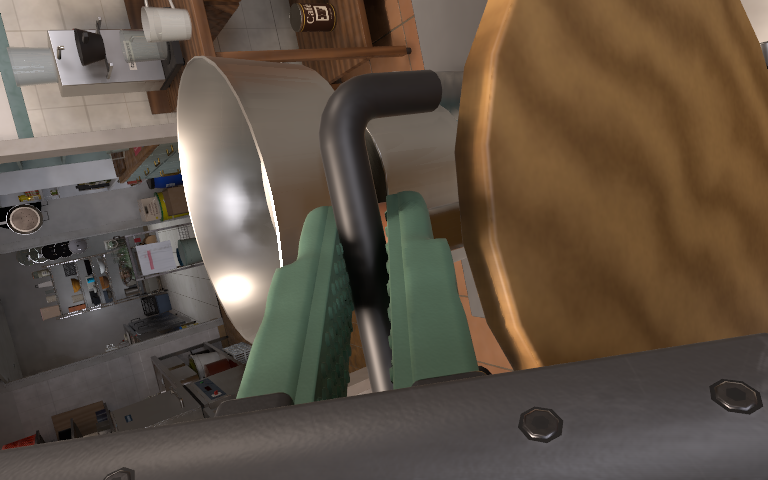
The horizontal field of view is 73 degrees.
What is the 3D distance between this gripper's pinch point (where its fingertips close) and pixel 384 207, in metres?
0.059

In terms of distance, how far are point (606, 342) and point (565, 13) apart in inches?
4.17

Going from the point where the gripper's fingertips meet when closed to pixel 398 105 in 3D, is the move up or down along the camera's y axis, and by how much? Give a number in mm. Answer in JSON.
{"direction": "up", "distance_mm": 33}

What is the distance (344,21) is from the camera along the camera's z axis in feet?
7.116

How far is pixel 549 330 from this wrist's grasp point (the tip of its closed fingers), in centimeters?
6.1

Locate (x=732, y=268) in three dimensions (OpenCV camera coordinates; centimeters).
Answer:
(14.7, 1.2, 21.9)

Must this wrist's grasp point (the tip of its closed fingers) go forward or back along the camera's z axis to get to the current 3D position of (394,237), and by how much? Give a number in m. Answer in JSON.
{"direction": "back", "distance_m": 0.027}

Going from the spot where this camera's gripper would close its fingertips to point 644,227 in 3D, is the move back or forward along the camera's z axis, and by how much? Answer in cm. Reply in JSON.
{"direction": "forward", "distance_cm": 3.1}

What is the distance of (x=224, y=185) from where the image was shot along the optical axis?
541mm

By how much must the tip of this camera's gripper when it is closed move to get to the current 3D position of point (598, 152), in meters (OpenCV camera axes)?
(0.074, -0.025, 0.017)

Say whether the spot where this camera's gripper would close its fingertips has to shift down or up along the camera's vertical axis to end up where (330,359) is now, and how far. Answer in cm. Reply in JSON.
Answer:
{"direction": "down", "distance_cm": 2.6}

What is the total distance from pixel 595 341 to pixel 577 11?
106mm

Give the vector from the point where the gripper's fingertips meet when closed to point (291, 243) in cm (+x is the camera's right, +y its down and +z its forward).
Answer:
(-5.7, 0.6, 19.0)

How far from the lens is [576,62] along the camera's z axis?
0.165m

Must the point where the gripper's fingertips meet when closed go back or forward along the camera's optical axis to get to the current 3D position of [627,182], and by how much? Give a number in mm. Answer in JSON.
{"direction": "forward", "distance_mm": 26}

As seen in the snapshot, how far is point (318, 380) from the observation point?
90 millimetres

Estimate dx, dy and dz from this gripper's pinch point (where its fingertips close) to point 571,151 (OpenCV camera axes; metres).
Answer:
(0.063, -0.024, 0.009)

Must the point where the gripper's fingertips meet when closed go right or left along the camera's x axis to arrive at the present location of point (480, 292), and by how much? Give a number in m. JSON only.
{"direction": "right", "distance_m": 0.033}

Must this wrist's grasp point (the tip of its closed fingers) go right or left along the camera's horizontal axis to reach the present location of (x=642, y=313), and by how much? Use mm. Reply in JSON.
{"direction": "right", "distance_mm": 94}

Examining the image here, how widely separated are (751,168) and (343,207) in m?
0.202
